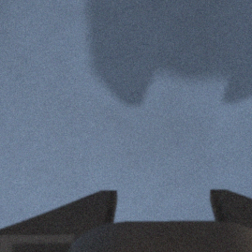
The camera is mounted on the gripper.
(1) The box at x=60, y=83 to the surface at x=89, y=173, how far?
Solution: approx. 5.2 centimeters
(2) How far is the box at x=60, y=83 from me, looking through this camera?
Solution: approx. 17.4 centimeters
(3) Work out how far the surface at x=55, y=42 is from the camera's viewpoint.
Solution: approx. 16.5 centimeters
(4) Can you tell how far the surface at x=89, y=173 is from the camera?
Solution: approx. 19.4 centimeters
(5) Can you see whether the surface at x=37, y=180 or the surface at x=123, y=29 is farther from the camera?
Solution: the surface at x=37, y=180
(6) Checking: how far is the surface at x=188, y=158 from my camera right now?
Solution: approx. 18.7 centimeters
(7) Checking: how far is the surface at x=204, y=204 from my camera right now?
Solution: approx. 19.9 centimeters
